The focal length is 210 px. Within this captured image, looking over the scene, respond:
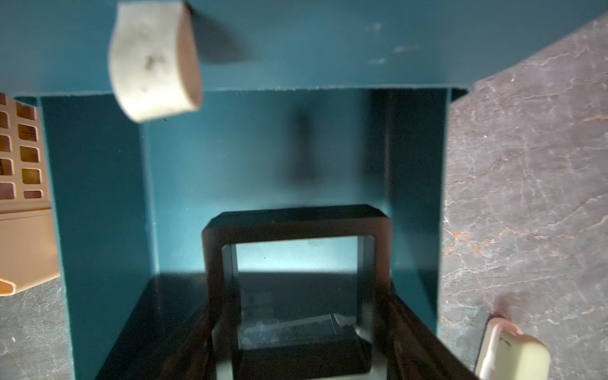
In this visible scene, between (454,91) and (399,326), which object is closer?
(399,326)

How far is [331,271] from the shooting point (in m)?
0.157

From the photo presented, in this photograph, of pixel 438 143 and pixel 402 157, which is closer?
pixel 438 143

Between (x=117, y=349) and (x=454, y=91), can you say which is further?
(x=117, y=349)

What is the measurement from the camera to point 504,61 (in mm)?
62

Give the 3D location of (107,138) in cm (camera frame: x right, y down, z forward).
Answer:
(-11.6, -2.7, 12.8)

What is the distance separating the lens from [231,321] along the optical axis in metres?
0.077

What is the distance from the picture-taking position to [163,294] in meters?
0.163

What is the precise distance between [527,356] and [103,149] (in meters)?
0.357

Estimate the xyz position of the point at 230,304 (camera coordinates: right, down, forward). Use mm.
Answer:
(-26, 41, 80)

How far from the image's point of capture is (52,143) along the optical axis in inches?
3.92

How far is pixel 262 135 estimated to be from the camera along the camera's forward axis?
151mm

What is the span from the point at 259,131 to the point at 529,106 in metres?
0.284

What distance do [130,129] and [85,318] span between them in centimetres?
10.6

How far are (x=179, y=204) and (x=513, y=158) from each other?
12.73 inches

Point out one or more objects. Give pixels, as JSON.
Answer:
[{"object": "clear window", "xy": [297, 226]}]

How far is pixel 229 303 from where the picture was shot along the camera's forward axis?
0.078 m

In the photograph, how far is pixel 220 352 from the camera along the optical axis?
0.210 ft
